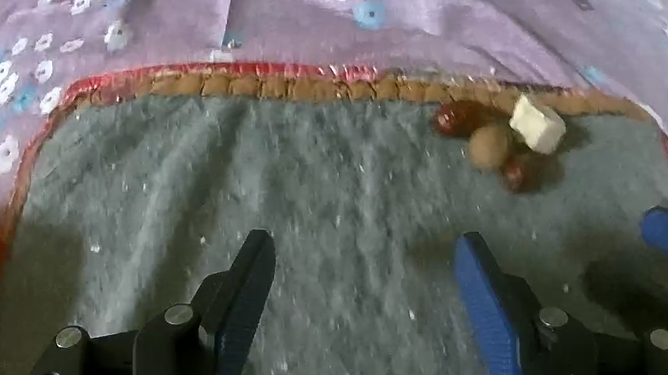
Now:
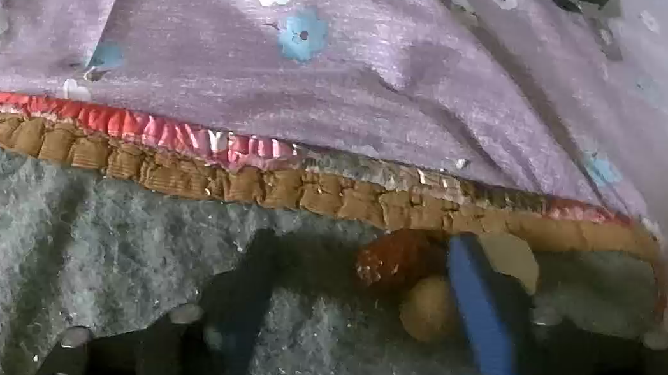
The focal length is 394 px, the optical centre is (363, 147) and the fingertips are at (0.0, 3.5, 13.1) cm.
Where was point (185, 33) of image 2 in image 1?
[288, 21]
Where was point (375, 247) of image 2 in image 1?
[453, 109]
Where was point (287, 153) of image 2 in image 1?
[383, 71]
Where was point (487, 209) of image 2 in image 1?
[518, 93]
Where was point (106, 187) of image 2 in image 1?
[262, 104]
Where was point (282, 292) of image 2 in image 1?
[400, 149]
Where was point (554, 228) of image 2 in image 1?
[566, 101]
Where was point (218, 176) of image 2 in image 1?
[343, 87]
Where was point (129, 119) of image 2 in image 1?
[271, 64]
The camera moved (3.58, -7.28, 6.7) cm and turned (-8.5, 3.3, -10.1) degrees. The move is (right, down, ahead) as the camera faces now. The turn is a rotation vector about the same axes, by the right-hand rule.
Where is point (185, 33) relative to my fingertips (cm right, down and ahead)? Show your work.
Match in image 1: (288, 21)
Lens distortion: too large to triangulate
Depth by eye ≈ 15.4 cm
Right of the camera ≈ -7.8 cm
Down from the camera ≈ -5.0 cm
From the fingertips = (right, down, depth) - fingertips = (-7.8, -5.0, 15.4) - (0.0, 3.5, 13.1) = (-7.8, -8.5, 2.3) cm
Is that point where the fingertips would close? no
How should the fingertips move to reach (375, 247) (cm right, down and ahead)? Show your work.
Match in image 1: (453, 109)
Lens distortion: small
With the camera's turn undone = (453, 109) rotated by (8.5, -3.3, 10.1) degrees = (442, 65)
Disparity in y = 65 - 247 = -182 px
Pixels from centre = 65 - 147 = -82 px
Depth = (focal length * move down - pixels from centre * move ahead) / disparity = (394 * (-7.28) - (-82) * 6.7) / (-182) = (-2868.32 - (-549.4)) / (-182) = -2318.92 / (-182) = 12.7 cm
Right of the camera = (x - centre x) * depth / focal length = (375 - 363) * 12.7 / 394 = 0.4 cm
Down from the camera = (y - centre y) * depth / focal length = (247 - 147) * 12.7 / 394 = 3.2 cm
From the fingertips = (right, down, depth) - fingertips = (0.4, 3.2, 12.7) - (0.0, 3.5, 13.1) = (0.4, -0.3, -0.4) cm
Is that point where the fingertips would close? yes
